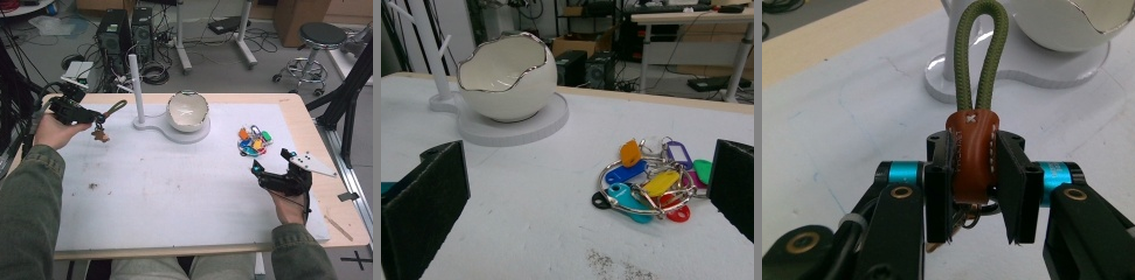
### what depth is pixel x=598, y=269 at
About 18.3 cm.

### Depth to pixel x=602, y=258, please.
Maybe 18.9 cm.

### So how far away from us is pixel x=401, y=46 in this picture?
Roughly 124.6 cm from the viewpoint.

